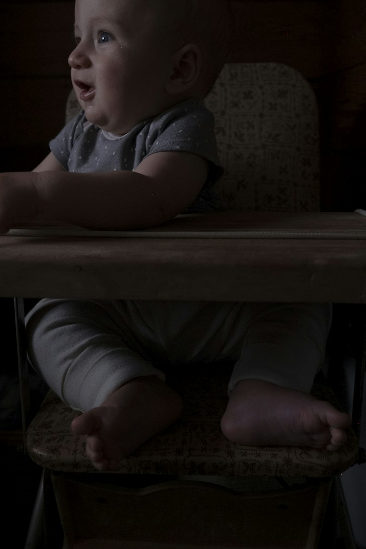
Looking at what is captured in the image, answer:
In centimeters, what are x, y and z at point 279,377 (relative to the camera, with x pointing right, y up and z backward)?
(11, -12, -65)

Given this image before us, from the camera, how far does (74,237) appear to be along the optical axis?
0.55 m

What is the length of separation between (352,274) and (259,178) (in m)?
0.65

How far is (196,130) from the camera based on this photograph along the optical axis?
2.38 ft

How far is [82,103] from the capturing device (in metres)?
0.77

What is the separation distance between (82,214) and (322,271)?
0.24 m

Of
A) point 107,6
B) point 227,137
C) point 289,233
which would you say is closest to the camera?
point 289,233

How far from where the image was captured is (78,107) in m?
1.08

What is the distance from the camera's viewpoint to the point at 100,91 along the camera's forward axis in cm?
73

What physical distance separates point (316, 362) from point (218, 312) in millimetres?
139

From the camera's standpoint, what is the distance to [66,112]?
1086 mm

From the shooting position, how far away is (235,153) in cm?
109

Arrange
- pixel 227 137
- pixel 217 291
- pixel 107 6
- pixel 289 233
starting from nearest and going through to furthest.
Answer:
pixel 217 291 → pixel 289 233 → pixel 107 6 → pixel 227 137

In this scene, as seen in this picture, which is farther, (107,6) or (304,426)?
(107,6)

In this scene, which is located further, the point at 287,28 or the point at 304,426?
the point at 287,28

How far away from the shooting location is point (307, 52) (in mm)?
1265

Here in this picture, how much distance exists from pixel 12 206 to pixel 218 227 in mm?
222

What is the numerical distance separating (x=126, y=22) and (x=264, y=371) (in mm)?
461

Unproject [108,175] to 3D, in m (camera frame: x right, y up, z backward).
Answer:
(-0.08, 0.10, -0.58)

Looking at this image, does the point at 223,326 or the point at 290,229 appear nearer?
the point at 290,229

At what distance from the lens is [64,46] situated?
1.26 m

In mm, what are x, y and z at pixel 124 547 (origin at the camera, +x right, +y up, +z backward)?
(-75, -349, -729)

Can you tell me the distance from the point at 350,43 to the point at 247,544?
0.91m
